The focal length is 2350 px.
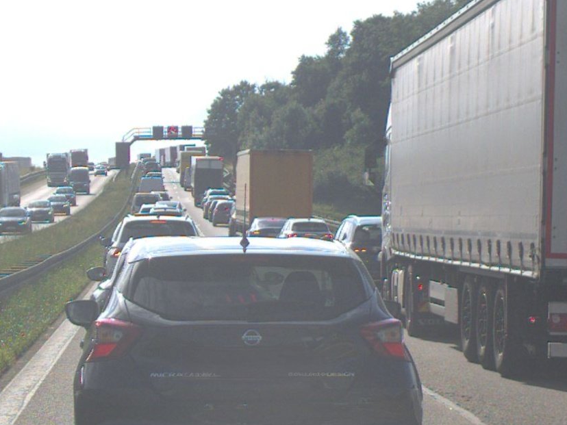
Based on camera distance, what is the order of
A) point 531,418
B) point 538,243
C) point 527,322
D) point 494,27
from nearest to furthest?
point 531,418, point 538,243, point 527,322, point 494,27

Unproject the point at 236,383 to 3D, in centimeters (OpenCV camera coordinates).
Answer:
(-22, 80, 1111)

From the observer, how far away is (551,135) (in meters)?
20.9

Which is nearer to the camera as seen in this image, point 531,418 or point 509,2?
point 531,418

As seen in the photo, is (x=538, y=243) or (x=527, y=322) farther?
(x=527, y=322)

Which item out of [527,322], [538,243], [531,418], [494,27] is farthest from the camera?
[494,27]

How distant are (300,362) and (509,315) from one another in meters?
14.3

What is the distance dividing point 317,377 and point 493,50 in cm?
1507

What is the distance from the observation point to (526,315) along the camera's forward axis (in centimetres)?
2368

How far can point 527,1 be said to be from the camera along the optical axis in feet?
76.6

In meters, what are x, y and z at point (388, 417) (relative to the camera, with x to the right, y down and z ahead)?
(0.50, 0.97, 11.26)

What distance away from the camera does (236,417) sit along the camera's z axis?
36.4 ft

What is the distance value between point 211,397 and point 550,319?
10140 millimetres

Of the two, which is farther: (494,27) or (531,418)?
(494,27)

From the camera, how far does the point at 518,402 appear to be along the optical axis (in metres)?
20.4

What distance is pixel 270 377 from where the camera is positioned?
36.6 feet

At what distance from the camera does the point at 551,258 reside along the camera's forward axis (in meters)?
21.2

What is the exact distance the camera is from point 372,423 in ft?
36.6

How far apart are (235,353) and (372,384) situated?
674mm

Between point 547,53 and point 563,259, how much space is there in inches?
80.2

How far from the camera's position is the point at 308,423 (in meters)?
11.1

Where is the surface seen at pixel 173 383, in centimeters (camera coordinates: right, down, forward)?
(-52, 81, 1115)

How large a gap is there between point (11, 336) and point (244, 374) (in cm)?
1448
